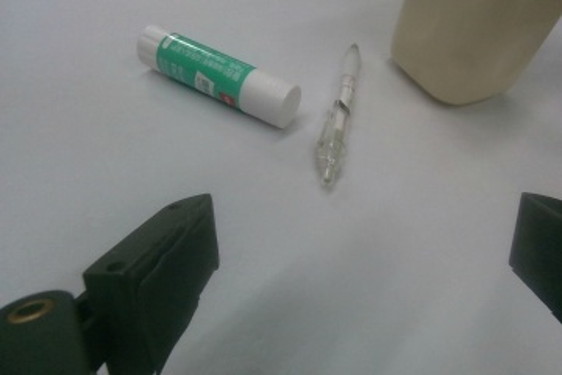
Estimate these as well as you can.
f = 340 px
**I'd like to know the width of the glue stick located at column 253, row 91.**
2.3 cm

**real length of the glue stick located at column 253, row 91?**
9.8 cm

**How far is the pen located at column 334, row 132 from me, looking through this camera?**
19.1 cm

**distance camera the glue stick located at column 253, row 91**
18.1 cm

